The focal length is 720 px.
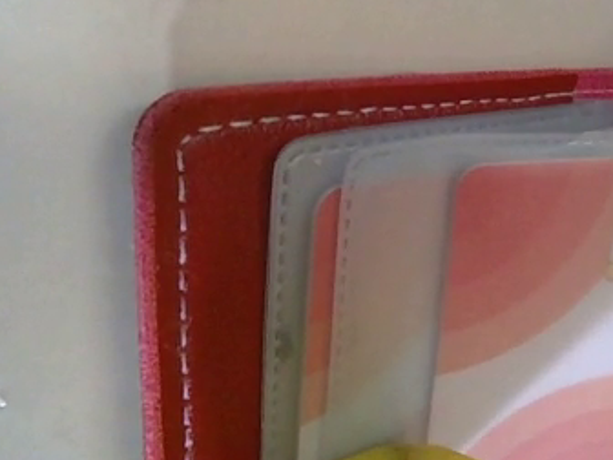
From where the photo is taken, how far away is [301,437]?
0.273 ft

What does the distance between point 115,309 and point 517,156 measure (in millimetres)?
48

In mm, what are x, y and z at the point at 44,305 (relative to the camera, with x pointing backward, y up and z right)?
(-67, -7, -23)

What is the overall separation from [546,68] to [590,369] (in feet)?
0.141

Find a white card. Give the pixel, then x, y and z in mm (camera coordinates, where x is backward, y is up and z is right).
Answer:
(595, 309), at (-94, -11, 39)

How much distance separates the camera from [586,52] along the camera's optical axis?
0.093m

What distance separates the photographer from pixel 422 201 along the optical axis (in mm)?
80

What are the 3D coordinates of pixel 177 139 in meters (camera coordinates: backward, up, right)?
(-0.065, 0.008, -0.011)

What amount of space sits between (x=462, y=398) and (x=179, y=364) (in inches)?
1.58

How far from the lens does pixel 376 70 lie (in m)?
0.076

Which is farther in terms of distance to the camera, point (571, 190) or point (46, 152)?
point (571, 190)

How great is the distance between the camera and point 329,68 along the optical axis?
73 millimetres

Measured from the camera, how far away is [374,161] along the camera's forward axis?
7.5 centimetres

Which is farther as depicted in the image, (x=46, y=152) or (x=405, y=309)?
(x=405, y=309)

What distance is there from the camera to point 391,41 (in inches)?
2.99

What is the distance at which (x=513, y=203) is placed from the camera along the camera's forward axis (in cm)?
8.5
